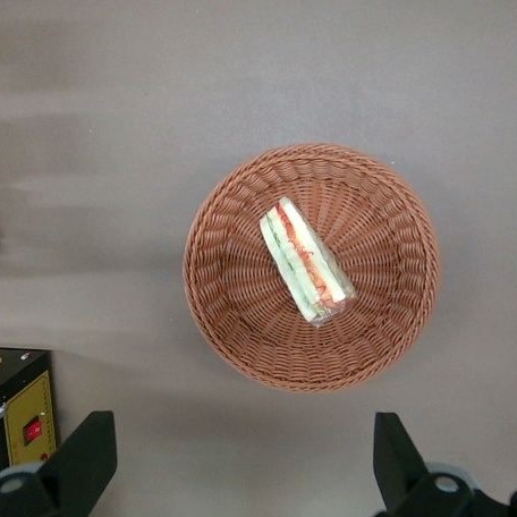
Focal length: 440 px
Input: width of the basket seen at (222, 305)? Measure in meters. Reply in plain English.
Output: The basket seen at (222, 305) is roughly 0.293m across.
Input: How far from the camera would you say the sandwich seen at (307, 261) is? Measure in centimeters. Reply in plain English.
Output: The distance from the camera to the sandwich seen at (307, 261) is 45.8cm.
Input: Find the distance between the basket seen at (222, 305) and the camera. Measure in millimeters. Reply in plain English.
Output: The camera is separated from the basket seen at (222, 305) by 554mm.
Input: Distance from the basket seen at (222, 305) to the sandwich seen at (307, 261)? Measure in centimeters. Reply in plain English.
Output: A straight line from the sandwich seen at (307, 261) to the basket seen at (222, 305) would be 14.9cm long.
